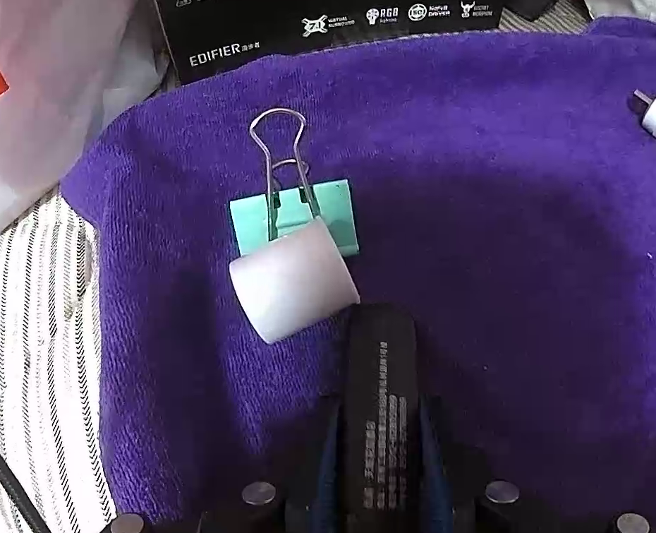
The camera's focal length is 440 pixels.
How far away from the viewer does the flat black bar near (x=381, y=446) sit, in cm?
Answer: 10.1 centimetres.
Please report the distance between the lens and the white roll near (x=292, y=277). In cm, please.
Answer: 11.9 centimetres.
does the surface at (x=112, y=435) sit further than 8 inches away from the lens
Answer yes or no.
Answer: No.
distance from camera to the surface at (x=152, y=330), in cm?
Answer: 12.0 centimetres.
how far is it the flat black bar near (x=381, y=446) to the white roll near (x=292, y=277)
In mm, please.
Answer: 51 millimetres.
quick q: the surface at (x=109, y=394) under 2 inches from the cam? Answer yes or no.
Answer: No.
